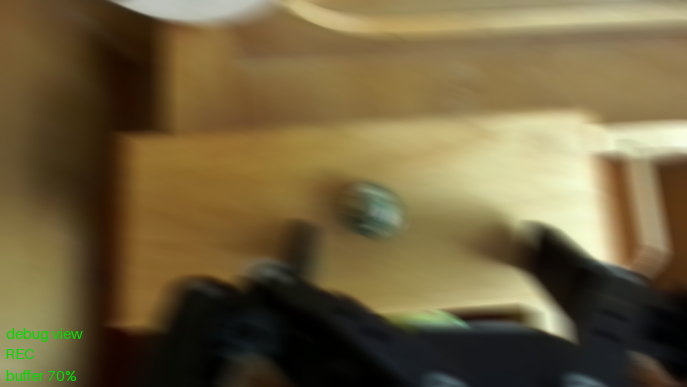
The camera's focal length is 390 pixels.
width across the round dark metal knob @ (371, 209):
2.2 centimetres.
